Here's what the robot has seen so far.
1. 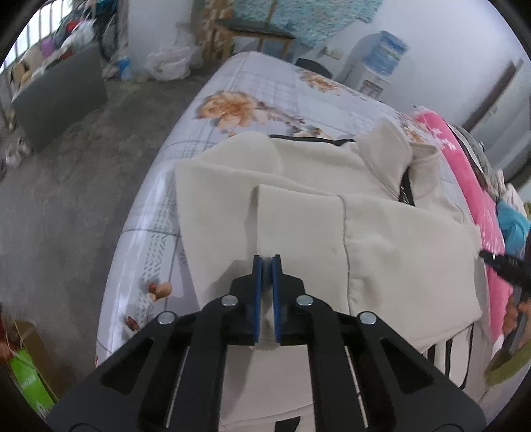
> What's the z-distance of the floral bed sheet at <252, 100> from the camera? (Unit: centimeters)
24.1
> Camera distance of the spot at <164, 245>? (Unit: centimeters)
12.8
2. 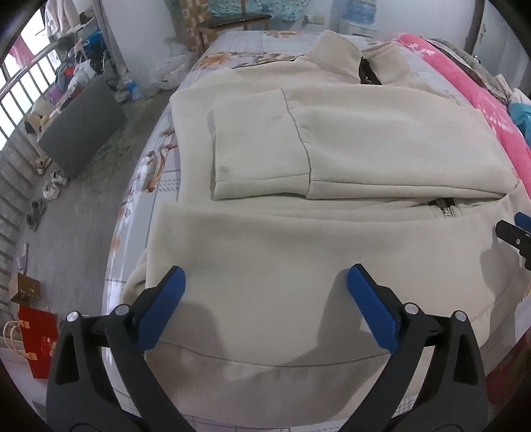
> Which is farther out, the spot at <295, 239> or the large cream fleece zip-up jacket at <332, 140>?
large cream fleece zip-up jacket at <332, 140>
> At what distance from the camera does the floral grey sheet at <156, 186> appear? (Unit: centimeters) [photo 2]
15.8
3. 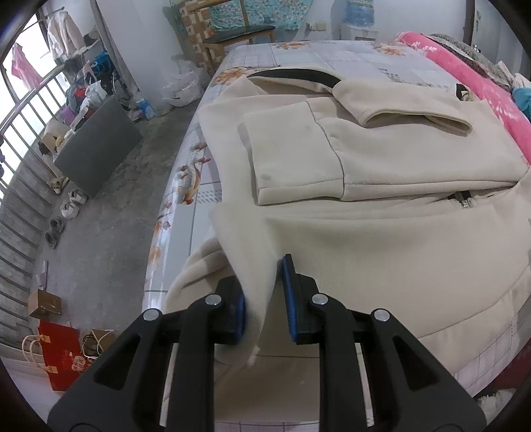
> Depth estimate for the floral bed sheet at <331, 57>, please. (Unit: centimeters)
33.2
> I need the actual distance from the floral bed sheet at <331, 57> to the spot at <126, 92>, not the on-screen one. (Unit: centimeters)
183.8
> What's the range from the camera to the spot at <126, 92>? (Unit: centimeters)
126.5
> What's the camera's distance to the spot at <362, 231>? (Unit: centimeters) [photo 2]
12.5
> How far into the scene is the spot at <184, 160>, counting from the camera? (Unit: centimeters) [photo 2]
14.8
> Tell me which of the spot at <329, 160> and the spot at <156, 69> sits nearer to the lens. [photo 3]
spot at <329, 160>
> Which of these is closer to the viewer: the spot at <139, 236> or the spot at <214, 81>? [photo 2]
spot at <139, 236>
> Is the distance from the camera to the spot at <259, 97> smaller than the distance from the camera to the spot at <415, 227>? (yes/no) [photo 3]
No.
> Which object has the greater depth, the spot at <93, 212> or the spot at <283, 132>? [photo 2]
spot at <93, 212>
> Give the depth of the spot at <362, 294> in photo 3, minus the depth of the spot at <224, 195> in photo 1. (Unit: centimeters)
-2.8
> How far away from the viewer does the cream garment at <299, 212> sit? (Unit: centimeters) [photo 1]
14.5
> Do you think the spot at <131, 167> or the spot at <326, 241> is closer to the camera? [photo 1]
spot at <326, 241>
